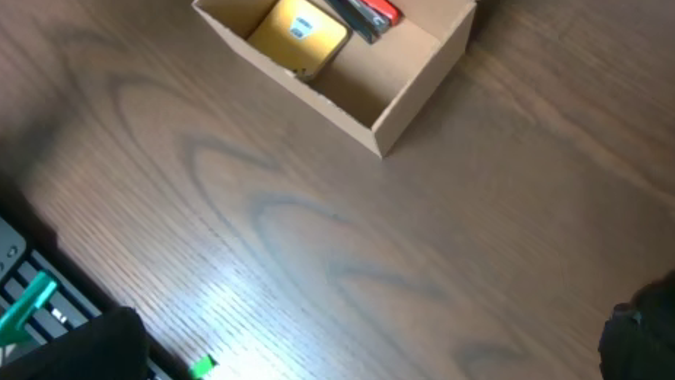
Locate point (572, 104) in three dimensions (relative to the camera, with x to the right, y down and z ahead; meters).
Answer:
(0.222, -0.081, 0.429)

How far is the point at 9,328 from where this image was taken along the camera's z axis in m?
0.455

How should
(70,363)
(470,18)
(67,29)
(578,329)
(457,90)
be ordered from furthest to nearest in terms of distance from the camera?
(67,29), (457,90), (578,329), (470,18), (70,363)

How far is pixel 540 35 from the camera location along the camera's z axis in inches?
17.40

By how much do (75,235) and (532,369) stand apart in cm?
45.5

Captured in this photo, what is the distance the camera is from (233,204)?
0.470 m

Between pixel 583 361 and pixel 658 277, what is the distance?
9.9cm

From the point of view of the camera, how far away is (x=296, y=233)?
0.456 m

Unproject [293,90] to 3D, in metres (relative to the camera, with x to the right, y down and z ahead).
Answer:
(-0.041, -0.094, 0.450)

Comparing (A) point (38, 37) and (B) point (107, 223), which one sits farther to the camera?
(A) point (38, 37)

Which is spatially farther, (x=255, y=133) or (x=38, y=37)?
(x=38, y=37)

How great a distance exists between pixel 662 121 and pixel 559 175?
0.355 ft

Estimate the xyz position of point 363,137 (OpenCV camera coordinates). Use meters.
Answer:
(0.024, -0.046, 0.412)

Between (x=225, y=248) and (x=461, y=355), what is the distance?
24.0cm

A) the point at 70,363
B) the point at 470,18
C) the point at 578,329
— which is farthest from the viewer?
the point at 578,329

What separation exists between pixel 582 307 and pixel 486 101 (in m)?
0.206

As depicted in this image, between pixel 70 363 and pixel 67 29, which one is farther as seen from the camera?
pixel 67 29

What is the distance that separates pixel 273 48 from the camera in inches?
18.41

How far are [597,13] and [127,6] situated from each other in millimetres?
488

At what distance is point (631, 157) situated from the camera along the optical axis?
41.3 cm

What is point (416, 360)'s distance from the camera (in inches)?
16.65

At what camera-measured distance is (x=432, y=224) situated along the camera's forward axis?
436mm

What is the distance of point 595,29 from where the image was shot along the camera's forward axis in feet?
1.424
